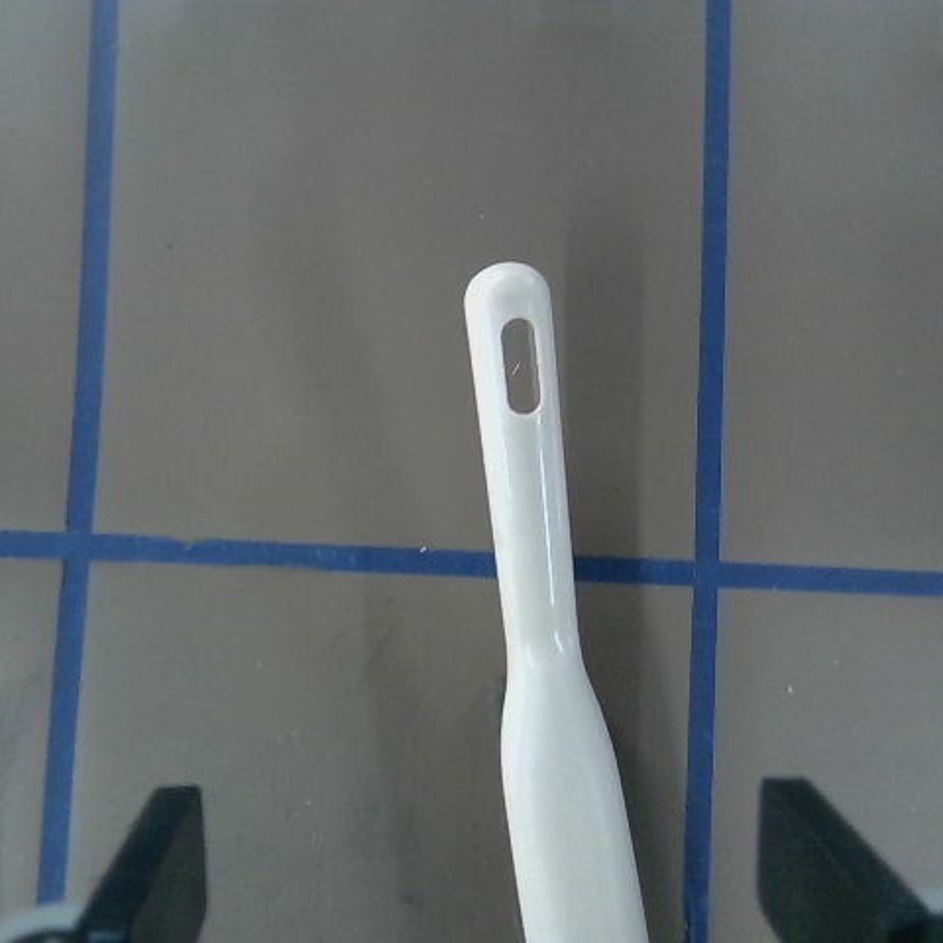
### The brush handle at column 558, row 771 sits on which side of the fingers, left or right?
Pretty sure it's right.

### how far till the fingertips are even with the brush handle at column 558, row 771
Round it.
About 11 cm.

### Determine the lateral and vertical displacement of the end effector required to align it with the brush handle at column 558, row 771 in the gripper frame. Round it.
The gripper should go 3 cm to the right and 4 cm down.

